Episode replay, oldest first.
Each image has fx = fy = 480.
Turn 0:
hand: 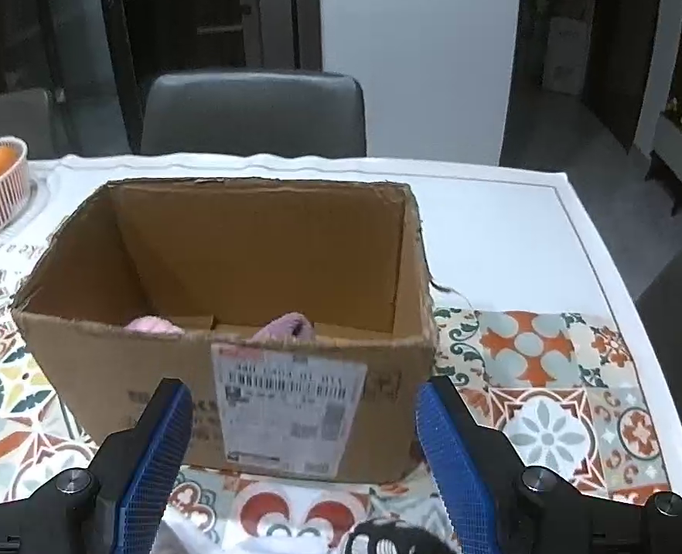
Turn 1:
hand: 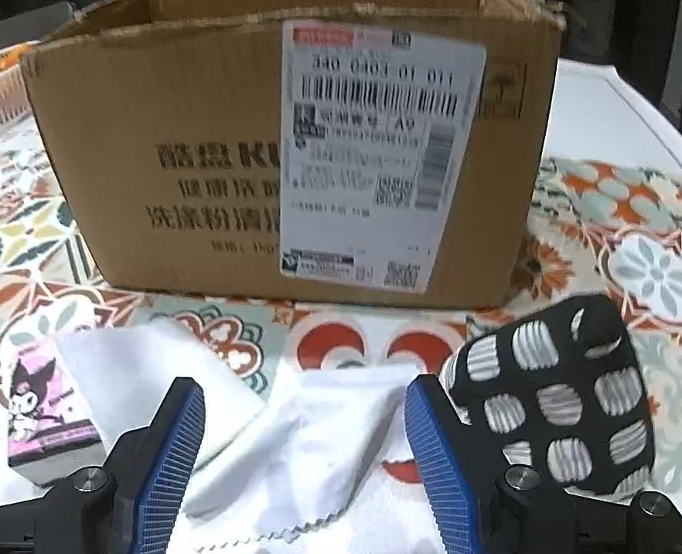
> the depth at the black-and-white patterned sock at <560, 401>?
155 mm
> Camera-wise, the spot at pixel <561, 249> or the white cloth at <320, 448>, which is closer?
The white cloth at <320, 448>
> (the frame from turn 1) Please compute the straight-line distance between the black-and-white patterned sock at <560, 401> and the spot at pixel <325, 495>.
94 mm
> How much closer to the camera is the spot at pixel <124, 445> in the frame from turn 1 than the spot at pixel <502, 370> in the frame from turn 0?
296 mm
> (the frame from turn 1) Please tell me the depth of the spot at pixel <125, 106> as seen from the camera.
176 mm
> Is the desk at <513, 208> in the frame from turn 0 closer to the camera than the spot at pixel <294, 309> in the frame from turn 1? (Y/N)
N
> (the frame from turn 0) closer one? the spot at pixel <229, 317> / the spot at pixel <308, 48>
The spot at pixel <229, 317>
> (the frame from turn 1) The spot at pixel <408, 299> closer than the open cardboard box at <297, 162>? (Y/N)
N
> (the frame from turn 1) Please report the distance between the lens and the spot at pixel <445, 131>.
174 mm
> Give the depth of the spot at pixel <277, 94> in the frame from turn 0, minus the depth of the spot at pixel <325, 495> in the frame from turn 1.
503 mm
